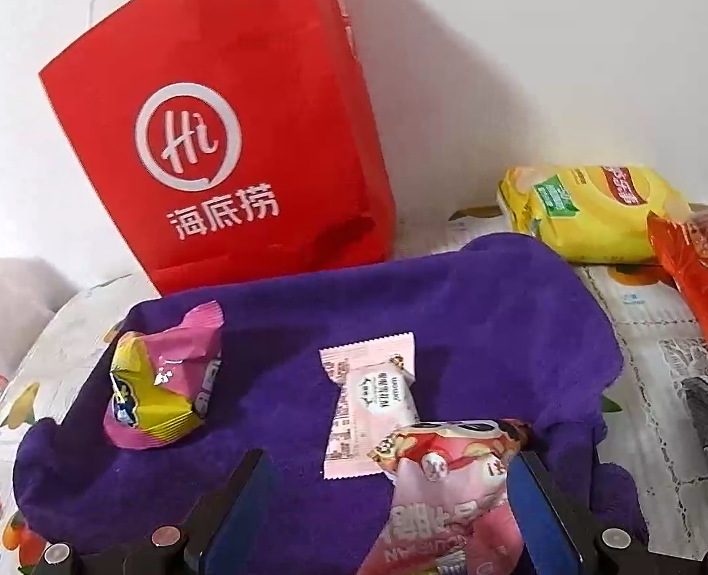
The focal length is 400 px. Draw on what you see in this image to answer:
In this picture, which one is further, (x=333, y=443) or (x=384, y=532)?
(x=333, y=443)

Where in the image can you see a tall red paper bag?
(226, 128)

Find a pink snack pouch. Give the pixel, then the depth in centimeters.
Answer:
(442,516), 11.2 centimeters

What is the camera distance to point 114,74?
0.221 meters

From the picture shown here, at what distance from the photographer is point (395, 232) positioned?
380 mm

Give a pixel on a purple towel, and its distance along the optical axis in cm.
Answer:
(447, 325), 24.7 cm

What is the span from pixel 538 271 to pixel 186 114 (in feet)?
0.819

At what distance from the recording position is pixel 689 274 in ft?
0.634

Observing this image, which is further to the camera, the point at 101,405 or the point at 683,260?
the point at 101,405

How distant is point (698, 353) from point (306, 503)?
0.816 feet

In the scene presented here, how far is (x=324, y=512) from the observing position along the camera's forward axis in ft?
0.563

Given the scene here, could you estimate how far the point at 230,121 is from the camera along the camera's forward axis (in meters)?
0.245

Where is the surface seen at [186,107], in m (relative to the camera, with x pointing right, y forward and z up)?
(-0.114, 0.239, 0.125)

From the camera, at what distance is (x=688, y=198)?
33.3cm

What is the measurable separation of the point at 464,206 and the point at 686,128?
0.868 feet

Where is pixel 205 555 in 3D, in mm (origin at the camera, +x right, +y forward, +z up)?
(-31, 64, -51)

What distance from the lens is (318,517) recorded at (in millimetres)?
170

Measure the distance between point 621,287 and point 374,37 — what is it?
28.7cm

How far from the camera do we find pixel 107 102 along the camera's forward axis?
0.772 ft

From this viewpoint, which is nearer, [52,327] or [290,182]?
[290,182]
